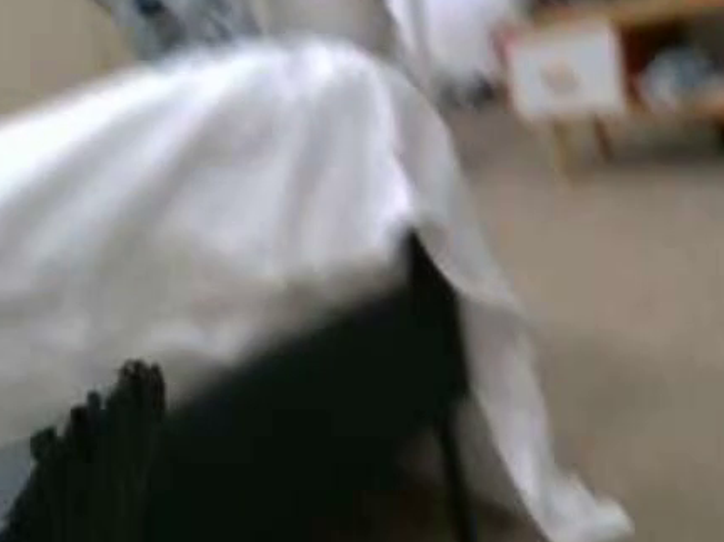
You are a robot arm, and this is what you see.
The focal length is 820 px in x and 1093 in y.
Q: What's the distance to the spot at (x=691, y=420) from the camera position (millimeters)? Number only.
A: 1186
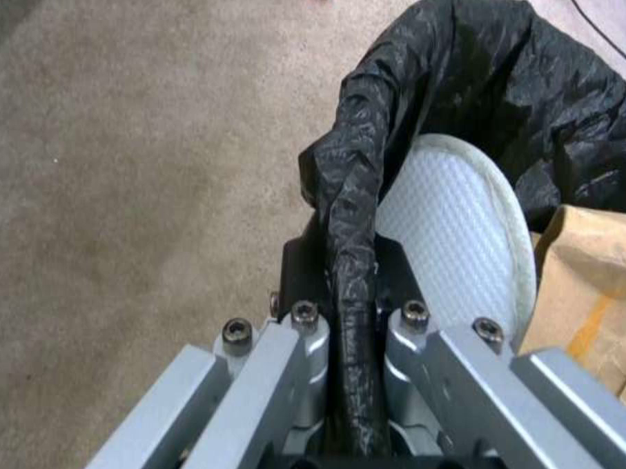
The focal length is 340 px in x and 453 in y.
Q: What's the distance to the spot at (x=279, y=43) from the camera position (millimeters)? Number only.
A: 651
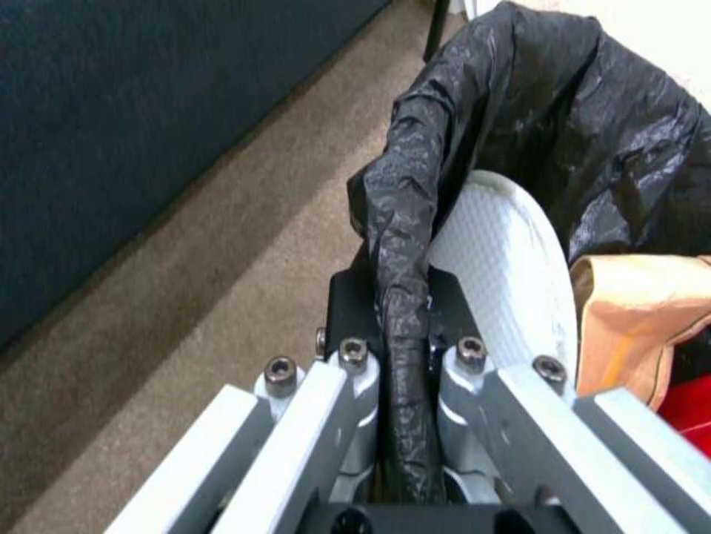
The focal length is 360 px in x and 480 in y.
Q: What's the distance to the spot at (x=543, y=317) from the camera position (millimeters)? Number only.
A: 138
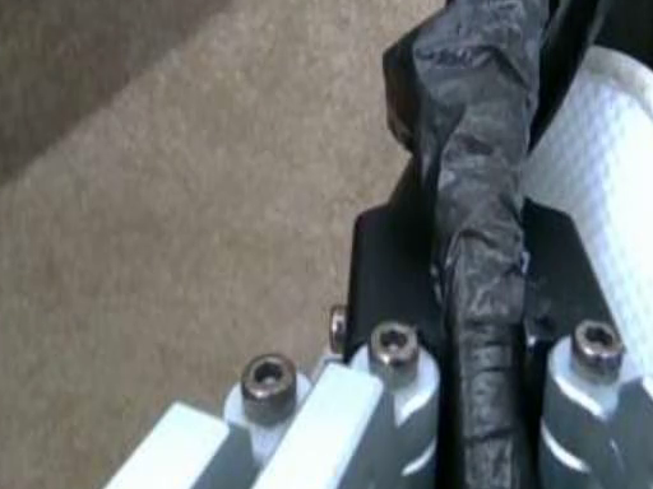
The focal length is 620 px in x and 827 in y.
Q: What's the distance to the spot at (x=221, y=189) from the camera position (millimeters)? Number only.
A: 520
